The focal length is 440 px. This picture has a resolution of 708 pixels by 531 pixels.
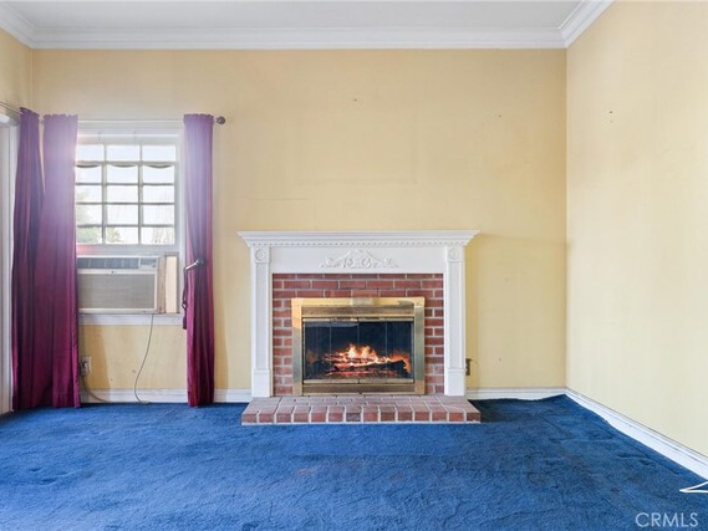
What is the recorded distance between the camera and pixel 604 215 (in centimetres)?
280

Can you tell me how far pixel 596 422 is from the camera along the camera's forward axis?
109 inches

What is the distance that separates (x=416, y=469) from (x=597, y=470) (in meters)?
0.88

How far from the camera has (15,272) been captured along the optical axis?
116 inches

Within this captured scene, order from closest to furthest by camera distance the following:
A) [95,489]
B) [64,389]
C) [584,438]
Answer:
1. [95,489]
2. [584,438]
3. [64,389]

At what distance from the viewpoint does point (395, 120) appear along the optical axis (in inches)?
126

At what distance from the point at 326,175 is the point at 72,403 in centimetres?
241

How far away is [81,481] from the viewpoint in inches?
79.1

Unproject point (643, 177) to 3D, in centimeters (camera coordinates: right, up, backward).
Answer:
(159, 49, -244)

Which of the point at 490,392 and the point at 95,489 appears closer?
the point at 95,489

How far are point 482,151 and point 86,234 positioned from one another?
2.97m

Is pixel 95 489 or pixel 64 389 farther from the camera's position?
pixel 64 389

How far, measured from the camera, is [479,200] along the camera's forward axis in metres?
3.21

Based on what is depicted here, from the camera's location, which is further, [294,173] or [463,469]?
[294,173]

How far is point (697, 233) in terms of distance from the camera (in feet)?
6.84

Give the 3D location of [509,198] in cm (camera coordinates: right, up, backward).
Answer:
(113, 49, -321)

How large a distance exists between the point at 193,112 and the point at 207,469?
239cm

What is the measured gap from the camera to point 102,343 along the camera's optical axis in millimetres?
3137

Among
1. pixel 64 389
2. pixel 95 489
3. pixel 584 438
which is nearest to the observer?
pixel 95 489

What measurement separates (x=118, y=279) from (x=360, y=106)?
214 centimetres

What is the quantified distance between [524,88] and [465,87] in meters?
0.43

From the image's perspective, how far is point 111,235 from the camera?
3187 mm

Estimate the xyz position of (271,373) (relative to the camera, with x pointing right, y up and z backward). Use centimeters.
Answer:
(-58, -77, -308)
